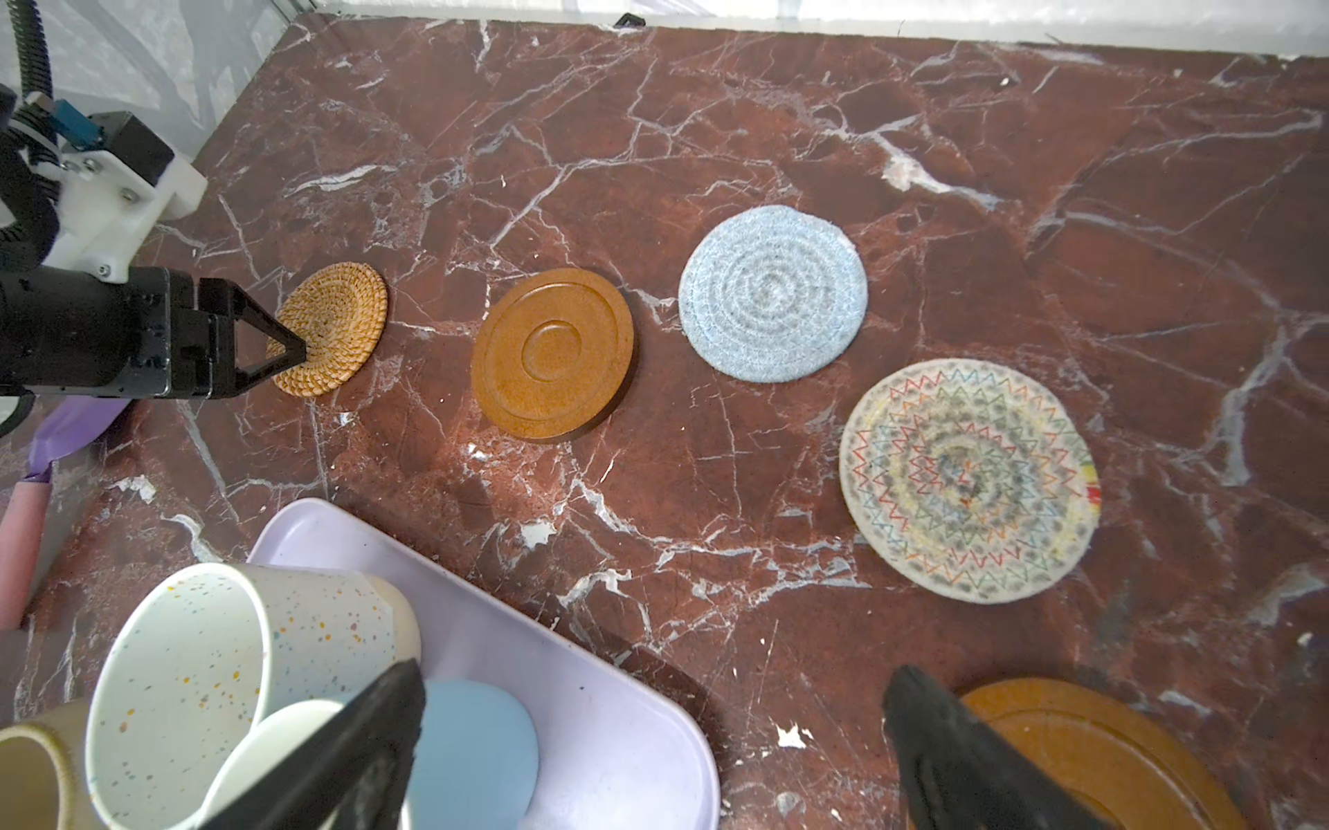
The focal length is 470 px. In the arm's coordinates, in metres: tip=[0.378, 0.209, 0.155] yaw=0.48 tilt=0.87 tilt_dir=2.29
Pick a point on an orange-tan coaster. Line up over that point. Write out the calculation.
Orange-tan coaster: pixel (334, 309)
Spot straight below the gripper: (722, 642)
Gap right in the image ~ -0.279 m
Gap up in the image ~ 0.217 m
Image right, in the arm's axes = (cos(yaw), sin(yaw)) = (cos(0.48), sin(0.48)) = (0.887, 0.462)
Image up, in the arm's axes = (-sin(yaw), cos(yaw)) = (-0.462, 0.887)
Move = gap right * image right + gap up * image up = -0.279 * (0.887, 0.462) + 0.217 * (-0.462, 0.887) = (-0.348, 0.064) m
New position = tip + move = (0.378, 0.209) + (-0.348, 0.064) = (0.030, 0.273) m
Distance to move = sqrt((-0.348)**2 + 0.064**2) = 0.354 m
Lined up to begin with (within 0.02 m)? 0.354 >= 0.02, so no
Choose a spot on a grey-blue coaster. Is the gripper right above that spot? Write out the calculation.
Grey-blue coaster: pixel (772, 286)
Spot straight below the gripper: (722, 642)
Gap right in the image ~ 0.041 m
Gap up in the image ~ 0.177 m
Image right, in the arm's axes = (cos(yaw), sin(yaw)) = (cos(0.48), sin(0.48)) = (0.887, 0.462)
Image up, in the arm's axes = (-sin(yaw), cos(yaw)) = (-0.462, 0.887)
Move = gap right * image right + gap up * image up = 0.041 * (0.887, 0.462) + 0.177 * (-0.462, 0.887) = (-0.045, 0.176) m
New position = tip + move = (0.378, 0.209) + (-0.045, 0.176) = (0.333, 0.385) m
Distance to move = sqrt((-0.045)**2 + 0.176**2) = 0.182 m
Lined up (within 0.02 m)? 0.182 >= 0.02, so no
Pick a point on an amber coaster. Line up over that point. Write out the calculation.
Amber coaster: pixel (556, 344)
Spot straight below the gripper: (722, 642)
Gap right in the image ~ -0.093 m
Gap up in the image ~ 0.162 m
Image right, in the arm's axes = (cos(yaw), sin(yaw)) = (cos(0.48), sin(0.48)) = (0.887, 0.462)
Image up, in the arm's axes = (-sin(yaw), cos(yaw)) = (-0.462, 0.887)
Move = gap right * image right + gap up * image up = -0.093 * (0.887, 0.462) + 0.162 * (-0.462, 0.887) = (-0.157, 0.101) m
New position = tip + move = (0.378, 0.209) + (-0.157, 0.101) = (0.221, 0.310) m
Distance to move = sqrt((-0.157)**2 + 0.101**2) = 0.187 m
Lined up to begin with (within 0.02 m)? 0.187 >= 0.02, so no
